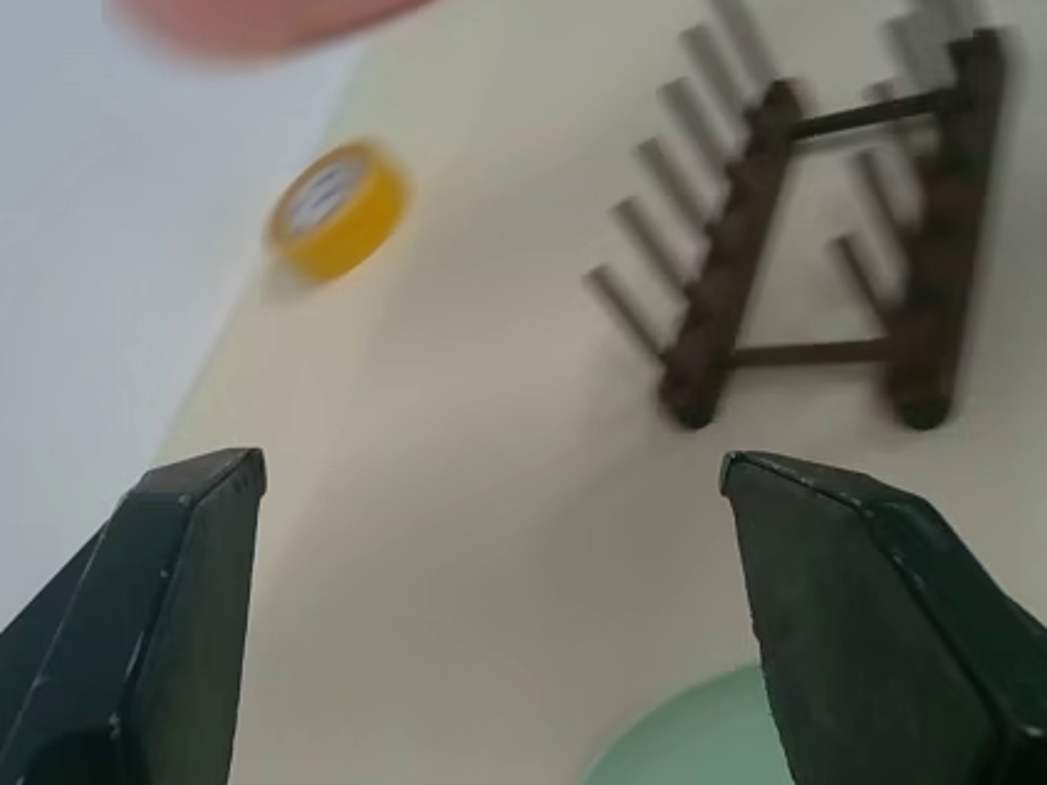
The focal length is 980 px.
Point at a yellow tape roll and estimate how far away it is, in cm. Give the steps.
Position in the image: (332, 219)
Edge pixels: (289, 261), (389, 161)
Span in the image = √((389 − 289)² + (261 − 161)²) = 141 px
Physical span ≈ 9.9 cm
Depth = focal length × physical span ÷ span in the image = 980 × 9.9 ÷ 141 = 68.8 cm
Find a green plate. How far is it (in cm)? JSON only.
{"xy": [691, 783], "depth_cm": 33.0}
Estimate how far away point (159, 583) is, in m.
0.069
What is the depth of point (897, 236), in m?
0.386
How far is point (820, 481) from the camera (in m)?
0.088
